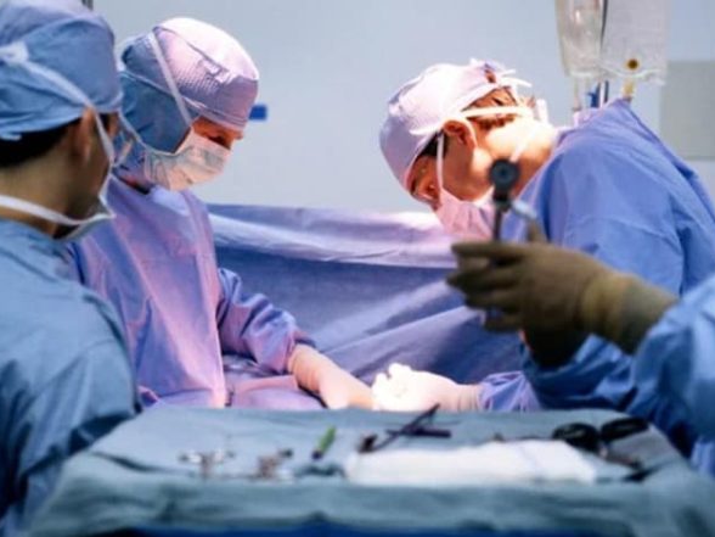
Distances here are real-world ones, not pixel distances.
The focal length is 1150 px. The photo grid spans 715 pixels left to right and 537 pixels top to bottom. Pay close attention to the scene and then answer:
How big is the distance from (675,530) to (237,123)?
5.78 ft

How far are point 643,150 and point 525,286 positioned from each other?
83cm

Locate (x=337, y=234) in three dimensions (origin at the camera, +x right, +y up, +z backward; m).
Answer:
(-0.05, 0.09, -2.93)

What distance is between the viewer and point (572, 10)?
228 cm

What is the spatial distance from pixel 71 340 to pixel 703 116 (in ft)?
8.15

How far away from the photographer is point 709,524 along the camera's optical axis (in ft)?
3.36

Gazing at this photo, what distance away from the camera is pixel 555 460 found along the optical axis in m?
1.11

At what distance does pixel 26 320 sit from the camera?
1.46 meters

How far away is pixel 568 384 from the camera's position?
1.54m

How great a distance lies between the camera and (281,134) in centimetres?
345

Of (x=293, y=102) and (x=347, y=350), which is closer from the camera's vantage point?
(x=347, y=350)

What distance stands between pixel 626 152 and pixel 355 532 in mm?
1081

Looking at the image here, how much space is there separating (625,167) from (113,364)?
35.8 inches

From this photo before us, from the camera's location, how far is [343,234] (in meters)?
2.93

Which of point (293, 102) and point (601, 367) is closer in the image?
point (601, 367)

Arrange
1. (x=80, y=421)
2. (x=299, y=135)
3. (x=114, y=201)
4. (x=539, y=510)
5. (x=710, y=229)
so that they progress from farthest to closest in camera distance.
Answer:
1. (x=299, y=135)
2. (x=114, y=201)
3. (x=710, y=229)
4. (x=80, y=421)
5. (x=539, y=510)

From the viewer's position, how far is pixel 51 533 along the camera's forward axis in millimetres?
1038

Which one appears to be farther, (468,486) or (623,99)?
(623,99)

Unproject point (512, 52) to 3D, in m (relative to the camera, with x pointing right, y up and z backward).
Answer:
(0.46, 0.63, -3.38)

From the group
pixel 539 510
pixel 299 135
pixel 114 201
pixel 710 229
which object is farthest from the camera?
pixel 299 135

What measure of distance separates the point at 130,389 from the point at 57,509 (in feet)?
1.32

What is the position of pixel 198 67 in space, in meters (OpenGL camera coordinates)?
(-0.35, 0.44, -2.51)

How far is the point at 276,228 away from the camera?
2.93 meters
